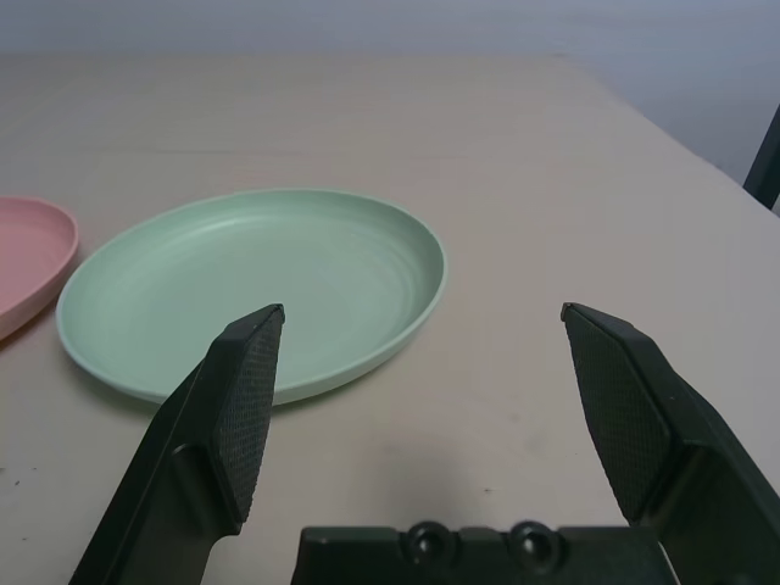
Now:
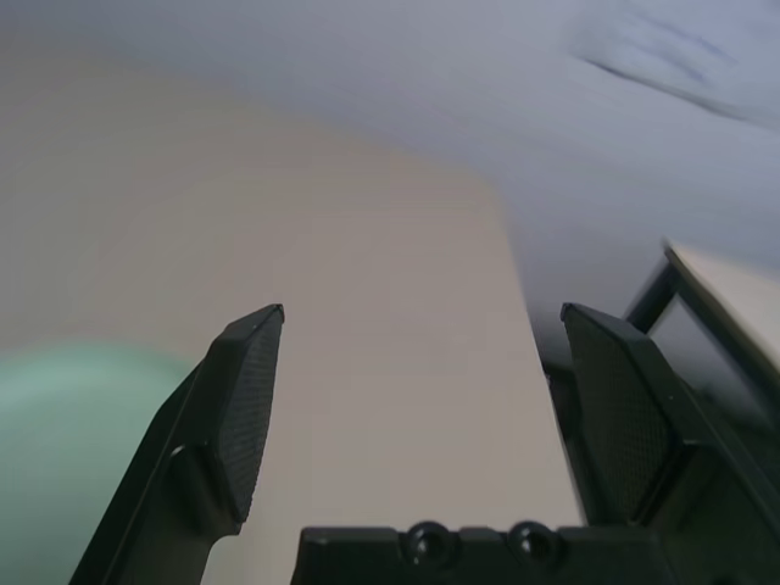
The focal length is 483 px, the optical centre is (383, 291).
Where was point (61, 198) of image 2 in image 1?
[154, 139]
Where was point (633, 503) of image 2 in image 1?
on the gripper
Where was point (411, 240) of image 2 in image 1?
[490, 98]
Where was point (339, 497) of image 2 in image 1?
[527, 267]
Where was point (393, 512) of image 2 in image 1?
[589, 269]
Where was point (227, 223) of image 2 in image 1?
[309, 123]
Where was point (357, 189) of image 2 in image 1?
[417, 79]
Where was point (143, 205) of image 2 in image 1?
[227, 129]
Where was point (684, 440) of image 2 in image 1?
on the gripper
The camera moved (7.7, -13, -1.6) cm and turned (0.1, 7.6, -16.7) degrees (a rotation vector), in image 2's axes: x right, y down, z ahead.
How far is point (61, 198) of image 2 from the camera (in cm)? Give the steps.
Match in image 1: (154, 139)
Lens distortion: small
With the camera's turn undone = (154, 139) rotated by (-0.1, -7.6, 16.7) degrees = (130, 56)
Shift in y = 56 − 198 = -142 px
Pixels from centre = 56 − 291 = -235 px
Depth = (focal length × move down − pixels from centre × move ahead) / shift = (483 × (-13) − (-235) × (-1.6)) / (-142) = (-6279 − 376) / (-142) = -6655 / (-142) = 46.9 cm
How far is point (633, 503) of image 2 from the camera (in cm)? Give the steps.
Match in image 1: it moves with the camera, so can't triangulate
Depth ≈ 8.7 cm
